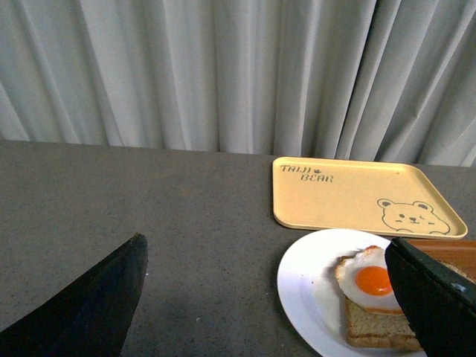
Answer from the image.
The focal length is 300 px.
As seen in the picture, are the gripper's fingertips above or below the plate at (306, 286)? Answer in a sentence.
The gripper's fingertips appear above the plate at (306, 286) in the picture.
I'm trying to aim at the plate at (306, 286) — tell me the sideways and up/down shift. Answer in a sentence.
Shift it 7.6 cm to the right and 22.6 cm down.
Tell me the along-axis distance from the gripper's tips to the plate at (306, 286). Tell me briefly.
About 17.6 cm.
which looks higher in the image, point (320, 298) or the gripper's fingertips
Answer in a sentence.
In the image, the gripper's fingertips appear higher than point (320, 298).
